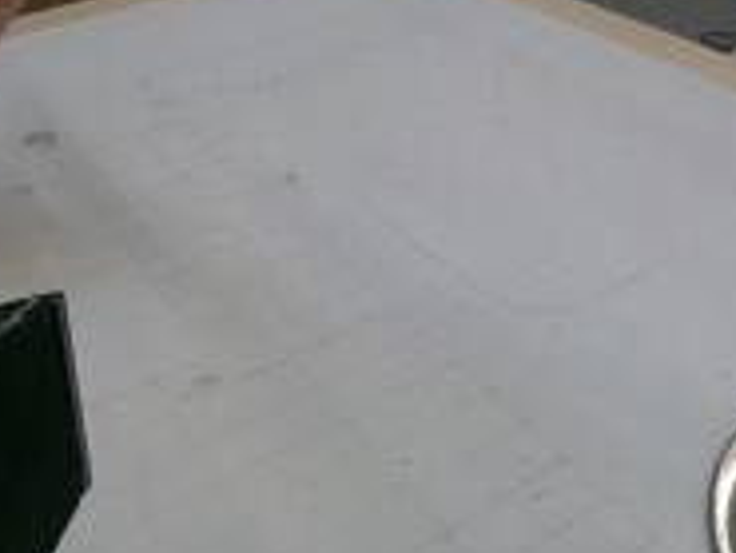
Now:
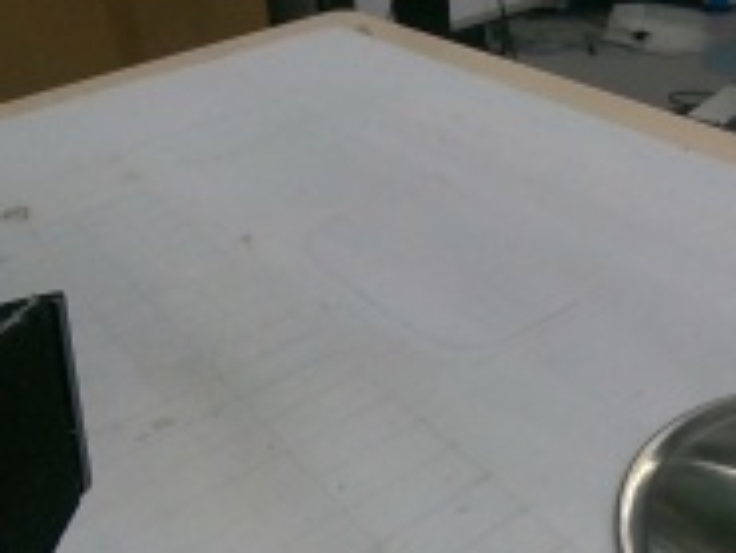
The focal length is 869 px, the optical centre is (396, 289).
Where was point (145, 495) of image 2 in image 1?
[190, 461]
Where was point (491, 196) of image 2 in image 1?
[553, 144]
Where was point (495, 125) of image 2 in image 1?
[554, 64]
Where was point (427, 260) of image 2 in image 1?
[487, 211]
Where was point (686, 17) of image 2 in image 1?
out of view
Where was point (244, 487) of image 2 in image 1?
[298, 457]
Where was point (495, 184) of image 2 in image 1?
[557, 131]
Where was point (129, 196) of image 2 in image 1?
[161, 125]
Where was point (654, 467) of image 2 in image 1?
out of view
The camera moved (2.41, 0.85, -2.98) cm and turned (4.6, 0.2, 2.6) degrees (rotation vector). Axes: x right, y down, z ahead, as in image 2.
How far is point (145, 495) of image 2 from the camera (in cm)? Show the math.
In image 1: (190, 461)
Lens distortion: small
Without the rotation = (190, 461) rotated by (-4.6, -0.2, -2.6) degrees = (192, 545)
Parallax in y = 545 - 495 = 50 px
Pixels from centre = 545 - 289 = 256 px
Depth = (focal length * move down - pixels from centre * move ahead) / parallax = (869 * 0.85 - 256 * (-2.98)) / 50 = (738.65 - (-762.88)) / 50 = 1501.53 / 50 = 30.0 cm
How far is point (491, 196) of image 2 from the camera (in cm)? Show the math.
In image 1: (553, 144)
Lens distortion: small
Without the rotation = (553, 144) rotated by (-4.6, -0.2, -2.6) degrees = (543, 208)
Parallax in x = 543 - 491 = 52 px
Pixels from centre = 543 - 396 = 147 px
Depth = (focal length * move right - pixels from centre * move ahead) / parallax = (869 * 2.41 - 147 * (-2.98)) / 52 = (2094.29 - (-438.06)) / 52 = 2532.35 / 52 = 48.7 cm
